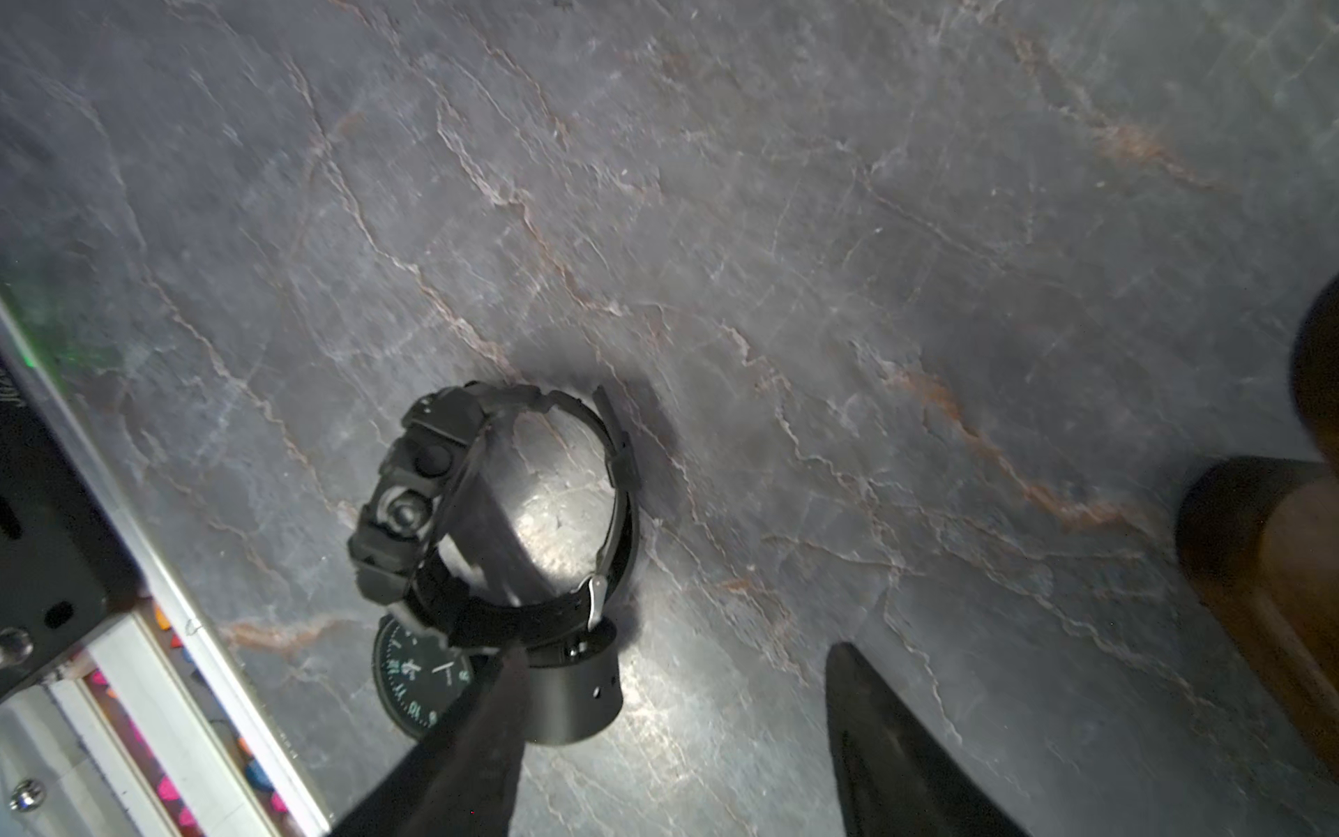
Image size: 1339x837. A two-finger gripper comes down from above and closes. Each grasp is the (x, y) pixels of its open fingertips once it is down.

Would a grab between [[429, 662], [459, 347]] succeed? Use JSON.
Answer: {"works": true}

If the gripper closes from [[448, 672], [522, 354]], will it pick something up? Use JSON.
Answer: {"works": true}

